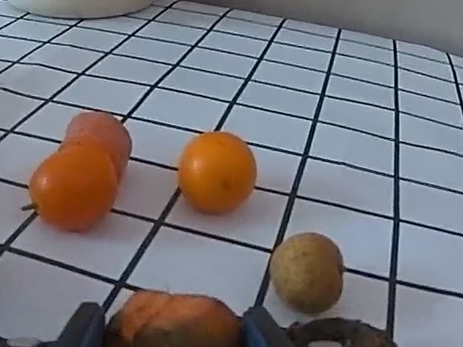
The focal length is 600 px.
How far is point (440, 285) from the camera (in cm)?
21.8
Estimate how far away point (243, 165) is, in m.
0.24
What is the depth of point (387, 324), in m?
0.20
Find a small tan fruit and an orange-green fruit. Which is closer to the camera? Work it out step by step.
Small tan fruit: pixel (305, 263), depth ~ 19.2 cm
Orange-green fruit: pixel (170, 345), depth ~ 13.5 cm
Compare the depths: 13.5 < 19.2
Closer to the camera: orange-green fruit
